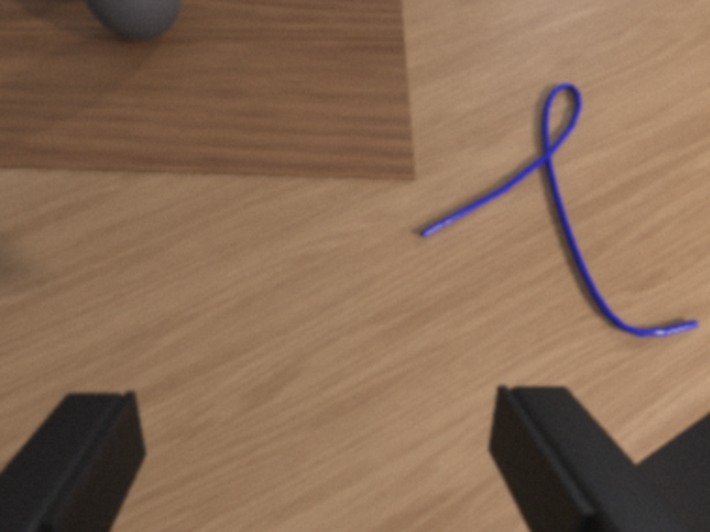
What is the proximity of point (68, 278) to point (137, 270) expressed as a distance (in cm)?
3.9

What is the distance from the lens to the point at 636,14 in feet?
1.080

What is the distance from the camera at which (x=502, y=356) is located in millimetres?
219

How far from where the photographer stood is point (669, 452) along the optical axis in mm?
992

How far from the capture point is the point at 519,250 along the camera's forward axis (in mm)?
243

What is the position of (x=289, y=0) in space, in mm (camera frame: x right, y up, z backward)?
(-54, 219, -310)

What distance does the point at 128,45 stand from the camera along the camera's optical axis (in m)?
0.281

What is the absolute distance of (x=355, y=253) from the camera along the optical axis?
234 millimetres

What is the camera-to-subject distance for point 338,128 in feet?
0.868

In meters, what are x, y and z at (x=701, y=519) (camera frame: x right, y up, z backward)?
(0.705, -0.514, -0.949)

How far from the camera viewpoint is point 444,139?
27.0 centimetres

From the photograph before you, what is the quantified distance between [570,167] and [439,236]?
10.2cm

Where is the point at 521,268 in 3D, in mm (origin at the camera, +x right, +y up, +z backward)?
(93, 0, -239)

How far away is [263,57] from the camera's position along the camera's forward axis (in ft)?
0.935
